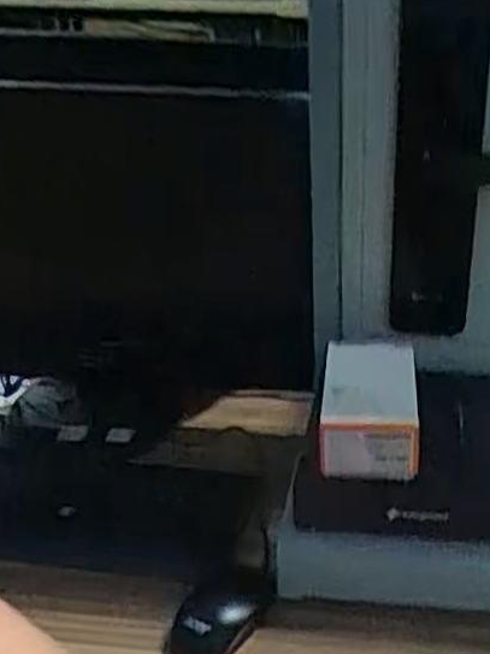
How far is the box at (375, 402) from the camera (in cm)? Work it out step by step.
Endpoints: (370, 341), (370, 479)
Real span ≈ 12.4 cm
Span in pixels = 479 - 341 = 138 px
Focal length ≈ 860 px
Depth = focal length × real span / span in pixels = 860 × 12.4 / 138 = 77.3 cm
